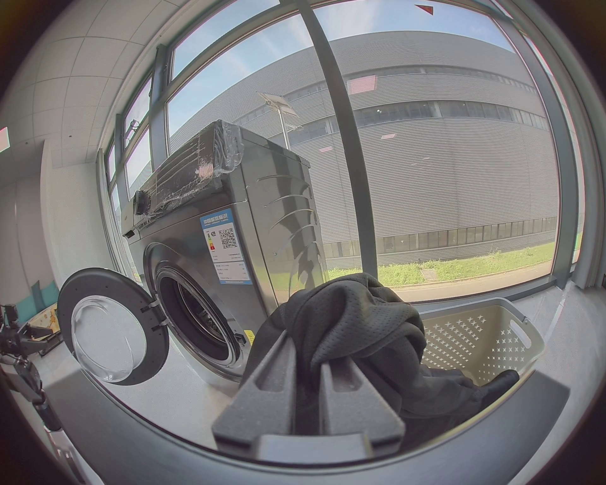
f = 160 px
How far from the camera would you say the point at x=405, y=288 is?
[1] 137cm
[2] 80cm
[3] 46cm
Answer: 2
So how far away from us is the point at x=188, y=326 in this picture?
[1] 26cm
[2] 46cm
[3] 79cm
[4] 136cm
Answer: 2
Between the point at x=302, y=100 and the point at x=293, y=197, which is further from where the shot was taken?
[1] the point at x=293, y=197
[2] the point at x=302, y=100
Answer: 2
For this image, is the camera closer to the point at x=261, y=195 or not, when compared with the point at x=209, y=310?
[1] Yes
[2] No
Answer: 1
